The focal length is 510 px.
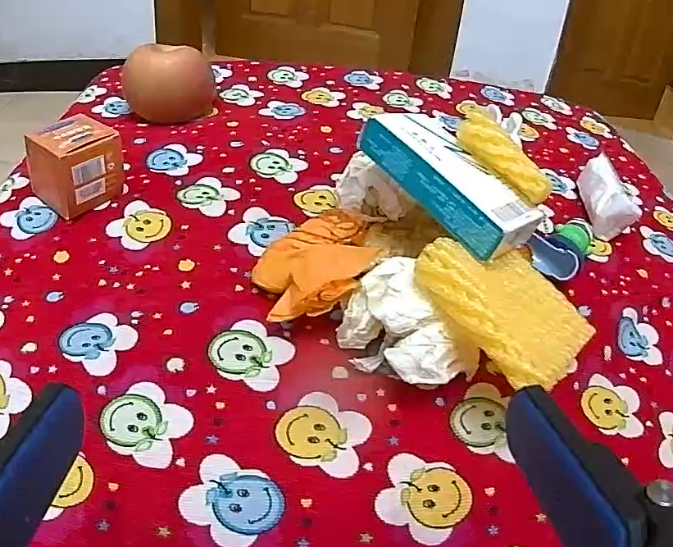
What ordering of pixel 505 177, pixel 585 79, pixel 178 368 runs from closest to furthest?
1. pixel 178 368
2. pixel 505 177
3. pixel 585 79

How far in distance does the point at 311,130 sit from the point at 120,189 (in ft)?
0.52

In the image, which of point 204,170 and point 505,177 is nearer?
point 505,177

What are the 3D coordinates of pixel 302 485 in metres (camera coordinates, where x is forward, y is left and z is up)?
(0.184, 0.012, -0.082)

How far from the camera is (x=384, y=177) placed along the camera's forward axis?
0.26 metres

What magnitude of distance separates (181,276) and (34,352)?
0.286 ft

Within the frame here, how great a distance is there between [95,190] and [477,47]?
151.4 cm

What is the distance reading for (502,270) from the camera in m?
0.22

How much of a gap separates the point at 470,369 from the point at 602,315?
115 mm

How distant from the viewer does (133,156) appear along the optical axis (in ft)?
1.08

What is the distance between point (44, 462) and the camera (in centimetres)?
8.1

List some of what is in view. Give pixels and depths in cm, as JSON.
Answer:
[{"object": "teal-and-white carton", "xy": [443, 184], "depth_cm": 22.0}, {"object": "white wad", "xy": [607, 191], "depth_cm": 32.3}]

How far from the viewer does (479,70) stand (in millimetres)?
1538

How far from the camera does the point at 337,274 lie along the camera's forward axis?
8.71 inches

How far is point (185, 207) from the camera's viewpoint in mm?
295

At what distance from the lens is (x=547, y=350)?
0.20 meters

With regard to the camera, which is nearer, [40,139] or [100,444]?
[100,444]

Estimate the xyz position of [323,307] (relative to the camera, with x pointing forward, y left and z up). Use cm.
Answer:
(22.2, 0.6, -1.5)
